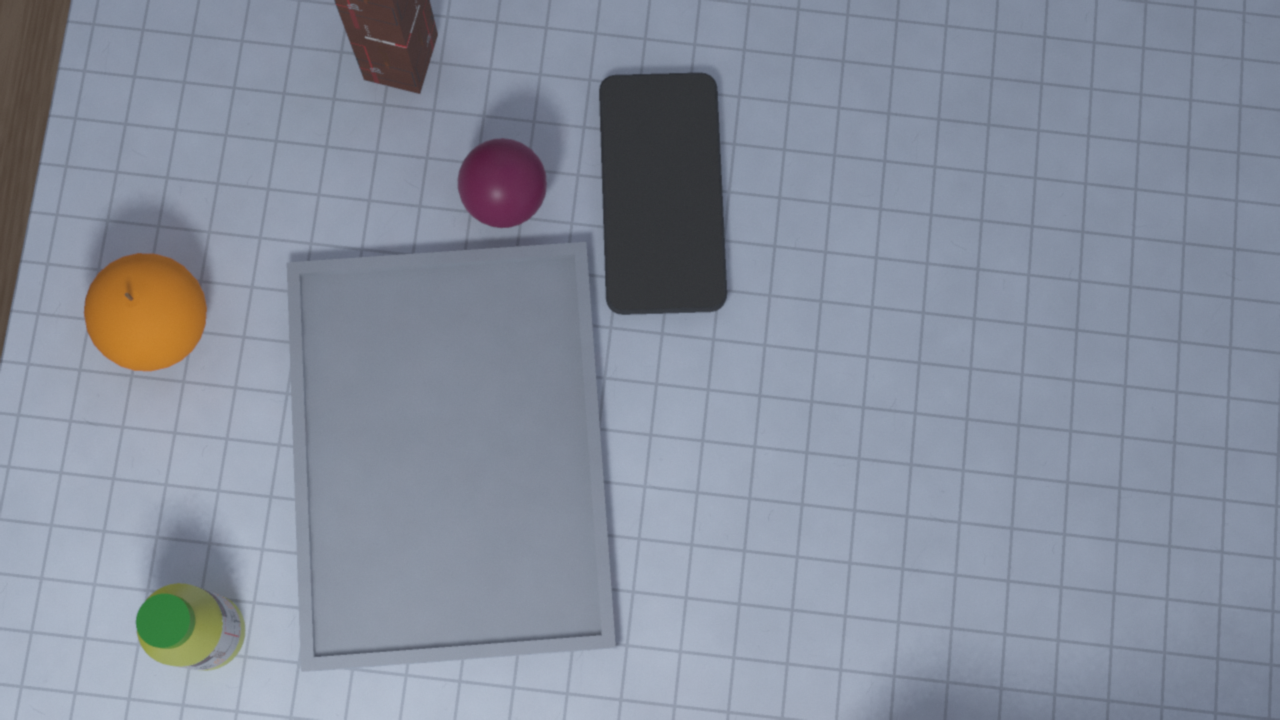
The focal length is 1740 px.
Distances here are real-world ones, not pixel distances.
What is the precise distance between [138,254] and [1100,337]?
60.8 centimetres

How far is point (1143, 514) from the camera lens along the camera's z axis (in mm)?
1092

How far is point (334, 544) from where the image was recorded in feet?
3.533

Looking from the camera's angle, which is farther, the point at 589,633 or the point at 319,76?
the point at 319,76

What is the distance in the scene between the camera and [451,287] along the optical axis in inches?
43.82

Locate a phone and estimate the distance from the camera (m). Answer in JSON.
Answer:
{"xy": [662, 194], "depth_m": 1.123}

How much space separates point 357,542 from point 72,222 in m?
0.281

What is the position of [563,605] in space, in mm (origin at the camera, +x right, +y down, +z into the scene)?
(-47, 151, 1071)

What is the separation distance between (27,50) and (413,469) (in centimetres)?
128.0

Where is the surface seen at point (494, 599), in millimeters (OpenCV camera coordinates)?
(-90, 148, 1071)

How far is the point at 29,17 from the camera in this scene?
83.92 inches

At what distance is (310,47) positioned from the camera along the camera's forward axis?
3.770 ft

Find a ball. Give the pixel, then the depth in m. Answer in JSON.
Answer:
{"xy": [502, 183], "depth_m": 1.073}

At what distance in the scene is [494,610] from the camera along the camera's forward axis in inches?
42.13

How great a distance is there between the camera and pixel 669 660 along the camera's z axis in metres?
1.068

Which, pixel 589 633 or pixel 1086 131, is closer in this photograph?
pixel 589 633

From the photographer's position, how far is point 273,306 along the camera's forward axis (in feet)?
3.646

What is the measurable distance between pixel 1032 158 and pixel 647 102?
0.838 feet

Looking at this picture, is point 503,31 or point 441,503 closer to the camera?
point 441,503
